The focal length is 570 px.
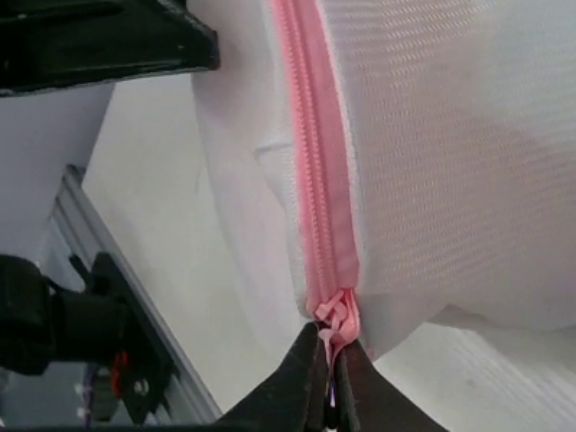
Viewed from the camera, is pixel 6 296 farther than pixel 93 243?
No

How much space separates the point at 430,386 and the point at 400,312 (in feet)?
0.543

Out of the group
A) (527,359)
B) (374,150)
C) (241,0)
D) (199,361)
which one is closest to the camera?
(374,150)

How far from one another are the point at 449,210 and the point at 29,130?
2.238ft

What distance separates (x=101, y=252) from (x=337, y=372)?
1.795 feet

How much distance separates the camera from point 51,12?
198 millimetres

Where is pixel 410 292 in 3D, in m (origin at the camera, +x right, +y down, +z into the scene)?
(0.029, 0.018, 0.132)

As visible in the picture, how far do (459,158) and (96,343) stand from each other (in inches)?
17.62

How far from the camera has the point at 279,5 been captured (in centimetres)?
12.2

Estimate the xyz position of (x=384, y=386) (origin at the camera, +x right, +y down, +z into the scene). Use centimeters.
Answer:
(1.7, 3.0, 9.6)

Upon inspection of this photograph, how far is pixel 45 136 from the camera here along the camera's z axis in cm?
72.5

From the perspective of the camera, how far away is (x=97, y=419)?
550 millimetres

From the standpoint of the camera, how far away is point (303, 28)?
0.121 m

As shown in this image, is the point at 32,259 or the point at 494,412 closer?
the point at 494,412

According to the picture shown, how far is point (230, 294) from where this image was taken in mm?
437

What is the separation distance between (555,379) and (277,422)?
0.636ft

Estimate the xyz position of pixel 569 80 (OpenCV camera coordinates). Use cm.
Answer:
(7.3, -3.5, 14.3)

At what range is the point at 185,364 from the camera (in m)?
0.463

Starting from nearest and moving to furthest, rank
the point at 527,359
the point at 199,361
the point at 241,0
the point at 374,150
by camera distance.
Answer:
1. the point at 374,150
2. the point at 241,0
3. the point at 527,359
4. the point at 199,361

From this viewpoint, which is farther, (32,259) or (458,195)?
(32,259)

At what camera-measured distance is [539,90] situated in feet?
0.460

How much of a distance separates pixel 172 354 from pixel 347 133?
0.403 m

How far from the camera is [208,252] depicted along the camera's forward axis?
1.541ft
